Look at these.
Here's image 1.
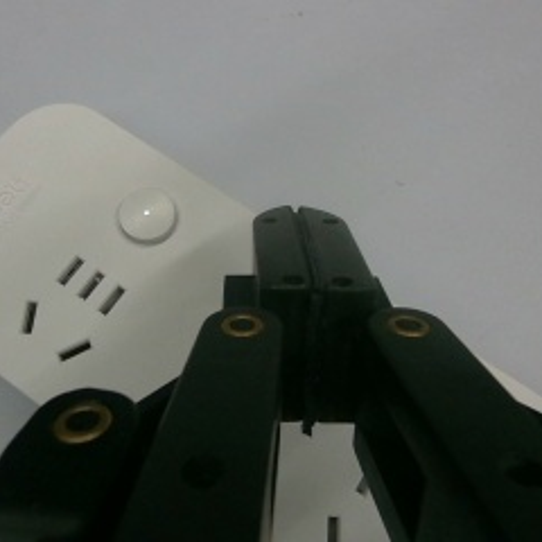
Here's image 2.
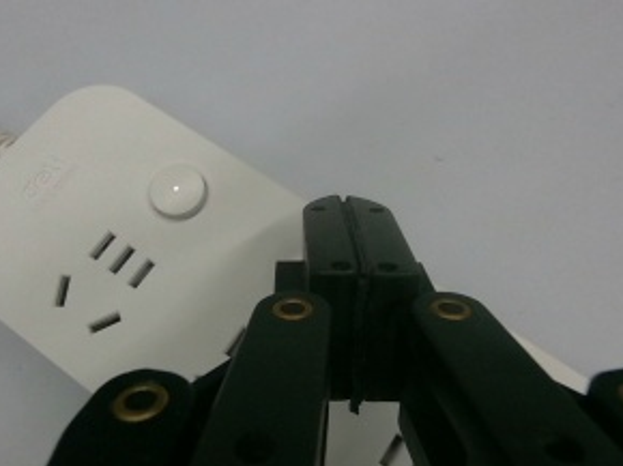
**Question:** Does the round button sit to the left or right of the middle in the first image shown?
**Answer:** Left.

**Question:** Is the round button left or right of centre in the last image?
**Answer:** Left.

